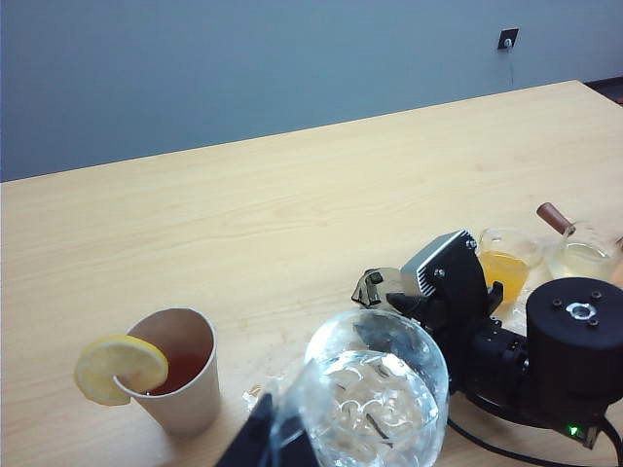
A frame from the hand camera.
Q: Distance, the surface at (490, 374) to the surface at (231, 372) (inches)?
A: Approximately 9.1 inches.
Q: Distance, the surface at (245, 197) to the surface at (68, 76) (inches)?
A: Approximately 42.6 inches.
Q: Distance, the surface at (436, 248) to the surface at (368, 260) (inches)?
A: Approximately 7.6 inches.
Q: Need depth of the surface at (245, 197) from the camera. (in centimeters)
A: Around 60.9 centimeters.
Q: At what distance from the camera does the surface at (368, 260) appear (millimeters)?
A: It's 521 millimeters away.
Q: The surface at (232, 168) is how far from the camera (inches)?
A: 25.9 inches or so.
